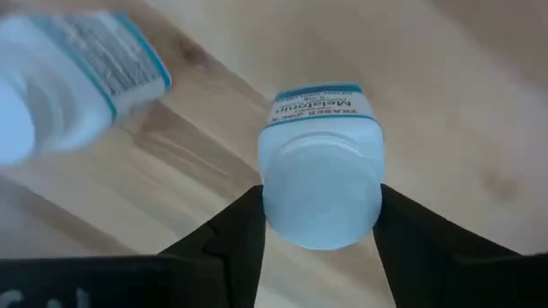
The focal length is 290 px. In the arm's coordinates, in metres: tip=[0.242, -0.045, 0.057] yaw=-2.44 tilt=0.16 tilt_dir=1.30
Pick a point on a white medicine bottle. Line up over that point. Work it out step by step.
White medicine bottle: pixel (322, 186)
Where the gripper would land: (316, 199)
Offset right in the picture ≈ 0.002 m
Offset up in the picture ≈ 0.017 m
Picture right, in the arm's axes = (cos(yaw), sin(yaw)) = (cos(-2.44), sin(-2.44)) = (-0.764, -0.645)
Picture up, in the arm's axes = (-sin(yaw), cos(yaw)) = (0.645, -0.764)
Move = offset right * picture right + offset up * picture up = 0.002 * (-0.764, -0.645) + 0.017 * (0.645, -0.764) = (0.009, -0.014) m
Target = tip + move = (0.242, -0.045) + (0.009, -0.014) = (0.251, -0.059) m
Distance to move = sqrt(0.009^2 + (-0.014)^2) = 0.017 m
Already lined up (within 0.02 m)? 0.017 < 0.02, so yes
